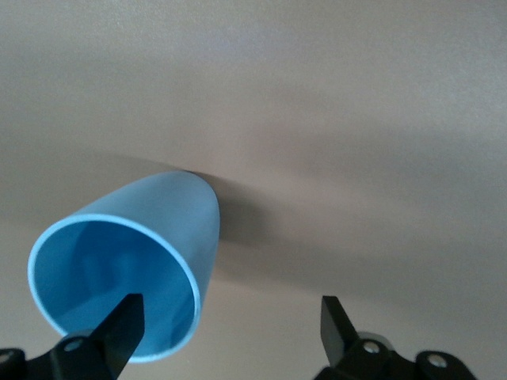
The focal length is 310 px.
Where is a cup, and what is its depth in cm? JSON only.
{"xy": [81, 261], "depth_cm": 16.4}
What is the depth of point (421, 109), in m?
0.190
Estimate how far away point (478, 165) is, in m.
0.199
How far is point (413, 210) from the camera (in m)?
0.214
